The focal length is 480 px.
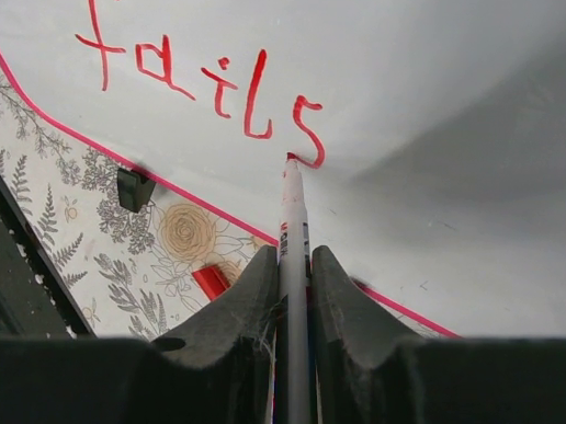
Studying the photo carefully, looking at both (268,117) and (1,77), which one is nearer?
(268,117)

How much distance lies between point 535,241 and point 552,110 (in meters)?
0.056

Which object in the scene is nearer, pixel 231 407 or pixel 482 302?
pixel 231 407

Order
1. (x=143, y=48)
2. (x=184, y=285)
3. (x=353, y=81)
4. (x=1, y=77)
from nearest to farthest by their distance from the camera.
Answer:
(x=353, y=81), (x=143, y=48), (x=184, y=285), (x=1, y=77)

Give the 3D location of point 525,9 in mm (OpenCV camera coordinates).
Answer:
(55, -46, 104)

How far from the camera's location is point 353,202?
19.6 cm

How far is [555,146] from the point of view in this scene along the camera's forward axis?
12.6cm

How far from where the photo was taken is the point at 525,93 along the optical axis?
4.69 inches

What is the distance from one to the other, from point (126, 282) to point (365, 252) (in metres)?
0.187

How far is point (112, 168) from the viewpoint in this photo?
12.85 inches

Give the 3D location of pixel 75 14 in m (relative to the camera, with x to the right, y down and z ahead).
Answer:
(-0.088, -0.083, 0.199)

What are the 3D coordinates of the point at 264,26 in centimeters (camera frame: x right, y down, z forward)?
(-0.6, -5.9, 15.0)

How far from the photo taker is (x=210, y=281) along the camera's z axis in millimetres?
304

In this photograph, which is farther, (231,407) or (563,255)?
(563,255)

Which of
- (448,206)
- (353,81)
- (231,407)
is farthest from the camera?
(448,206)

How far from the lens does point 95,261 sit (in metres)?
0.340

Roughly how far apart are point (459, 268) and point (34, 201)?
11.76 inches

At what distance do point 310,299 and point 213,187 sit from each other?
146mm

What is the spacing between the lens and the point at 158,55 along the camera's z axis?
19.1cm

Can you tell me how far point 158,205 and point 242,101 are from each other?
0.154m

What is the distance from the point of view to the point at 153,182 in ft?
0.967

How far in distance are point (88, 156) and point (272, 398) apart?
0.277 m

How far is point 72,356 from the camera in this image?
0.111 feet
